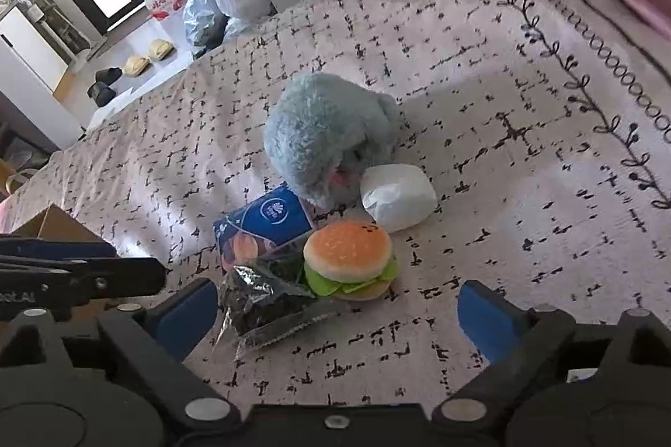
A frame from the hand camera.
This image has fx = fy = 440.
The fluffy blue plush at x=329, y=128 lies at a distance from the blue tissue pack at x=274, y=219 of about 8.0 centimetres.
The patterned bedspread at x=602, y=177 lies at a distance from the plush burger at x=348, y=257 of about 15.7 centimetres.
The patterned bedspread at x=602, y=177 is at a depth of 22.4 centimetres.
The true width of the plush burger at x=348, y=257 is 5.2 centimetres.
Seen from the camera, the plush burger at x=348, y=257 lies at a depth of 24.1 centimetres.
